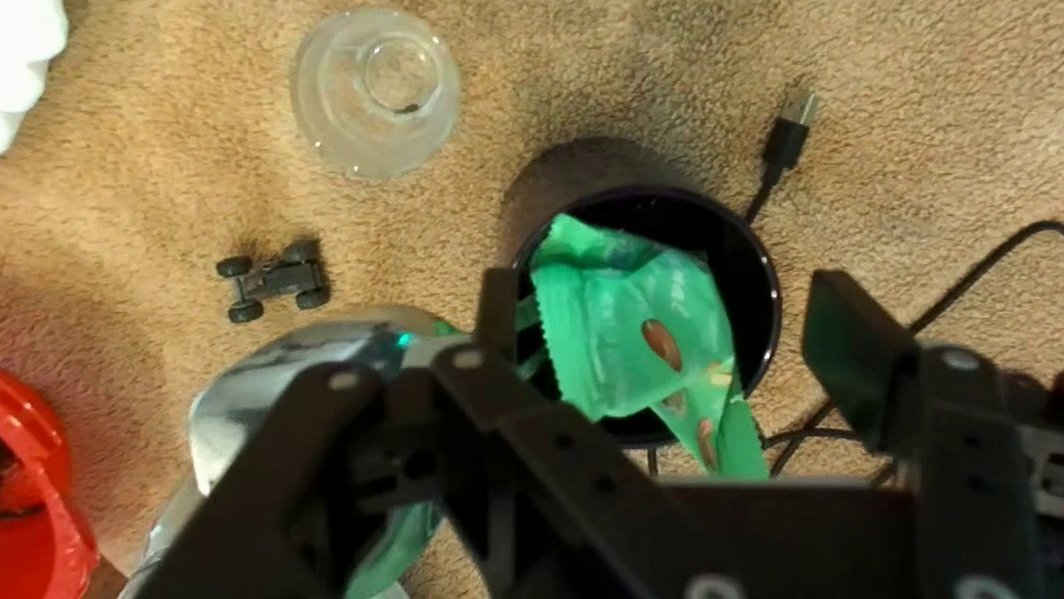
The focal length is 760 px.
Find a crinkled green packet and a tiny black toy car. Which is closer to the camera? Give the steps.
Crinkled green packet: pixel (640, 320), depth ≈ 19.1 cm
Tiny black toy car: pixel (274, 278), depth ≈ 29.3 cm
Compare the depths: 19.1 < 29.3
Closer: crinkled green packet
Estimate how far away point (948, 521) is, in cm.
7.9
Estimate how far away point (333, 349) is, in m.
0.16
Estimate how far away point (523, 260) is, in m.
0.21
